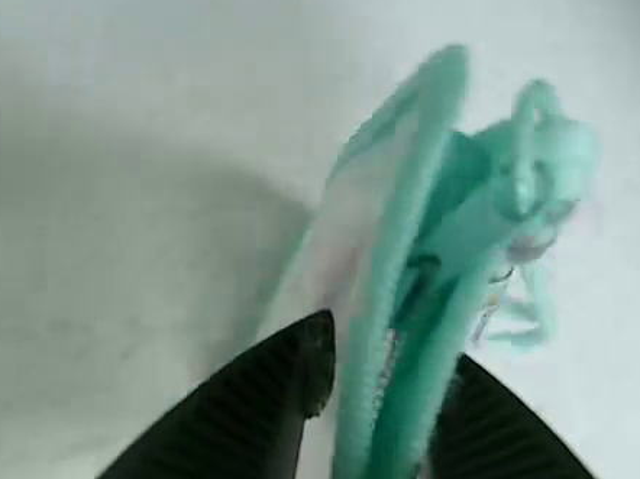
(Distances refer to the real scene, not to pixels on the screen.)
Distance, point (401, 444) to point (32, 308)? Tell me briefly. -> 0.22 m
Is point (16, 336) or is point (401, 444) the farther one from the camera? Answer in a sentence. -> Point (16, 336) is the more distant one.
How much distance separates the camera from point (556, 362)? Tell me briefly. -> About 0.33 m.
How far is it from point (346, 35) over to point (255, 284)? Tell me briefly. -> Somewhere around 0.13 m.
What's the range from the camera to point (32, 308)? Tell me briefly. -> About 0.29 m from the camera.
